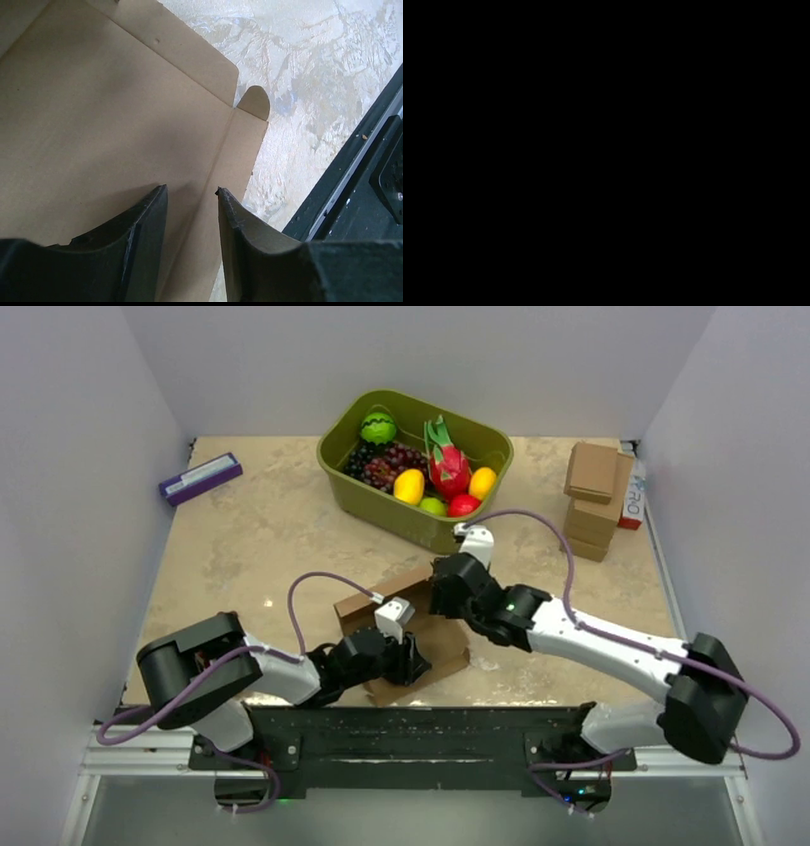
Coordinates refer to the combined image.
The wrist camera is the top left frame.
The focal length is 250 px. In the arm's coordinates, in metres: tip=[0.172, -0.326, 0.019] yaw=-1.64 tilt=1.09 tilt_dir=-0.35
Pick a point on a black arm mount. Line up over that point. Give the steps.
Black arm mount: pixel (359, 182)
Where the gripper would land: (182, 193)
Error right in the picture ≈ 0.208 m
Error up in the picture ≈ 0.012 m
Picture right, in the arm's axes = (cos(yaw), sin(yaw)) = (cos(-1.64), sin(-1.64)) = (-0.069, -0.998)
Picture up, in the arm's axes = (-sin(yaw), cos(yaw)) = (0.998, -0.069)
Move = error right × picture right + error up × picture up = 0.208 × (-0.069, -0.998) + 0.012 × (0.998, -0.069) = (-0.002, -0.208) m
New position = tip + move = (0.172, -0.326) + (-0.002, -0.208) = (0.170, -0.534) m
Distance to move = √((-0.002)² + (-0.208)²) = 0.208 m
Lined up already (within 0.02 m)? 0.208 ≥ 0.02, so no
